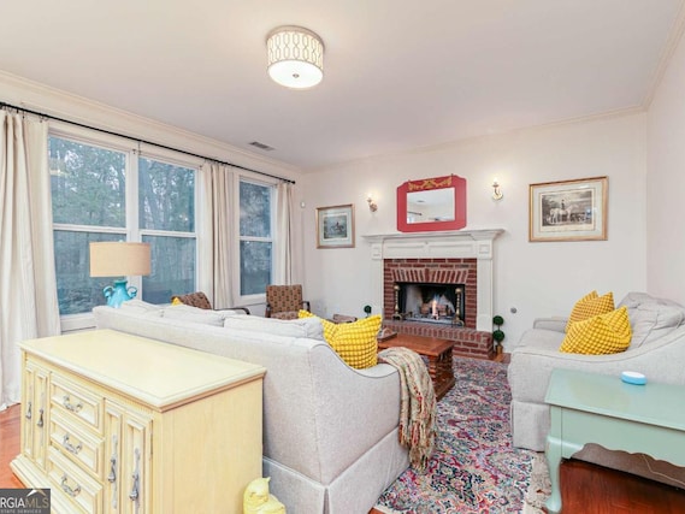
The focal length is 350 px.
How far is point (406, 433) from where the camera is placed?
6.09 ft

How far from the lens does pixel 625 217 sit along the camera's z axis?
3567mm

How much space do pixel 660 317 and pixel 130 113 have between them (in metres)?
4.90

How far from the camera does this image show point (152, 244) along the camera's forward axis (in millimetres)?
4200

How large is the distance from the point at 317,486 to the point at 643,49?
141 inches

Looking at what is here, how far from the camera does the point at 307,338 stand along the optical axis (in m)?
1.55

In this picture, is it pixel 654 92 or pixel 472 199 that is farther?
pixel 472 199

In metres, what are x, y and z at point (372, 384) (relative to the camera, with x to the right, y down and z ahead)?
(0.15, 0.61, 1.66)

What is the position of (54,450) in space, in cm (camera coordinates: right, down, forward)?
(-136, 92, 171)

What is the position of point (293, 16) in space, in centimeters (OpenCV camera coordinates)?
(-31, -156, 226)

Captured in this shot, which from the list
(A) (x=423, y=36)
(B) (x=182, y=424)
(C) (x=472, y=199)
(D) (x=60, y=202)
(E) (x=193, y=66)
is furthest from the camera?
(C) (x=472, y=199)

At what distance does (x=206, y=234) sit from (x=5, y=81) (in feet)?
7.23

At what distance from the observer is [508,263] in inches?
168

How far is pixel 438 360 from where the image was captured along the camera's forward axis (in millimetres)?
2986

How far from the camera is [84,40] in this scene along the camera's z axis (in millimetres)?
2575

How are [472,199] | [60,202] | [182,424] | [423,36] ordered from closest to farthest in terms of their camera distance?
[182,424] < [423,36] < [60,202] < [472,199]

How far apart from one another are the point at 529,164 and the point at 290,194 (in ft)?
11.8

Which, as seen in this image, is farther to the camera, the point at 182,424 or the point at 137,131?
the point at 137,131

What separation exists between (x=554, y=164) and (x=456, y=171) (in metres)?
1.15

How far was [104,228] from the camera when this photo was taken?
12.4 ft

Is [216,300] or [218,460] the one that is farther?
[216,300]

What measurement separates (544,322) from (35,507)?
3.90m

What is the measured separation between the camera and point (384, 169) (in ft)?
17.2
